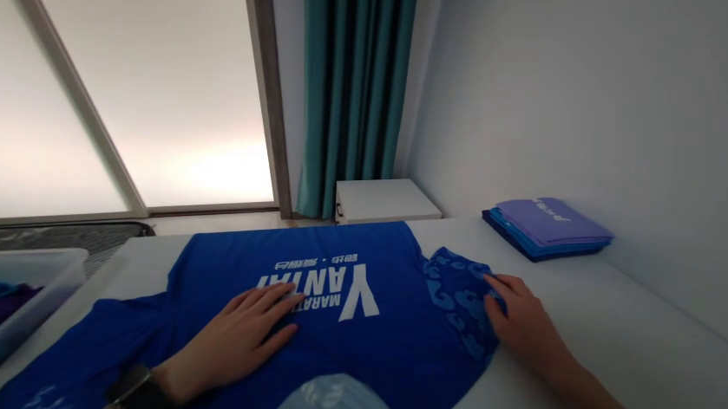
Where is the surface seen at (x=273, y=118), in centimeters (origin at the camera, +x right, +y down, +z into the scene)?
(-44.8, -56.8, 128.7)

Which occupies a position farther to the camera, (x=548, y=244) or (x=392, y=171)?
(x=392, y=171)

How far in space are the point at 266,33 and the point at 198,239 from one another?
1080 millimetres

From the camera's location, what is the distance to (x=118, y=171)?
1.558m

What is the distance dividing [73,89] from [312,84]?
1.094 m

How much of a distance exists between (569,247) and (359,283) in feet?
1.356

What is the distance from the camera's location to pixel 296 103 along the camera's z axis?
116.1 cm

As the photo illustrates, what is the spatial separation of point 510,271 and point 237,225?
1739 mm

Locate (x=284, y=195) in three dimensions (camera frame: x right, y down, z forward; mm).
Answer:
(-482, -80, 1678)

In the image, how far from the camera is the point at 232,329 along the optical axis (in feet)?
1.179

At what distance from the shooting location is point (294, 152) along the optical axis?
139.0 cm

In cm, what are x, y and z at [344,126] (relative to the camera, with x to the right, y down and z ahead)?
(-9.7, -50.0, 124.5)

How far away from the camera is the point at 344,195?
4.554ft

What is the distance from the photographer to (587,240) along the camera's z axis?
1.797 feet

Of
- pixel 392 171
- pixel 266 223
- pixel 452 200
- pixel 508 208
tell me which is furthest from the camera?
pixel 266 223

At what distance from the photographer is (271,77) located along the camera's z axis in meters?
1.108

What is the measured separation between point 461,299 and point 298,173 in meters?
1.217

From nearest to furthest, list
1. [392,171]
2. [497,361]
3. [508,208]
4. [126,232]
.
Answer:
[497,361] → [508,208] → [126,232] → [392,171]

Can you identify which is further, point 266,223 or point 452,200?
point 266,223

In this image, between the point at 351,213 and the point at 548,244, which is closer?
the point at 548,244

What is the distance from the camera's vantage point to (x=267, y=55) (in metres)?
1.035

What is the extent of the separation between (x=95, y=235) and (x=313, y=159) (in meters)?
0.841

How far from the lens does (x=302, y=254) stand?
54.5 centimetres
